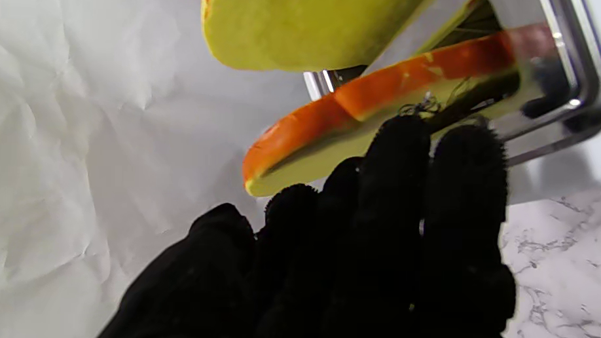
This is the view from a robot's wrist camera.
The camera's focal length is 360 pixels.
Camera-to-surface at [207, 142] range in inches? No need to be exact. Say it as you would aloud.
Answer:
Thirty inches.
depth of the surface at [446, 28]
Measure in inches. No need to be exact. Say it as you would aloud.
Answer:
Five inches.
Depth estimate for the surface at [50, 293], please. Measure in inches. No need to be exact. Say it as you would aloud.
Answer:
Twenty-two inches.
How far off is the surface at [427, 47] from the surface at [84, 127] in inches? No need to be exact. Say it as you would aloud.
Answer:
Twenty-eight inches.
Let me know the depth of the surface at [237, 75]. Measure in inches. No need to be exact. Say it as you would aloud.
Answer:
Thirty inches.
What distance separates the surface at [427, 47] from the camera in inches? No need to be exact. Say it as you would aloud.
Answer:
Six inches.
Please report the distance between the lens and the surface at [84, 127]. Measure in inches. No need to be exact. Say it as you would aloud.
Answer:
Twenty-six inches.
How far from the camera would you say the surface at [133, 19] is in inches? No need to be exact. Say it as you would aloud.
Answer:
Twenty-six inches.
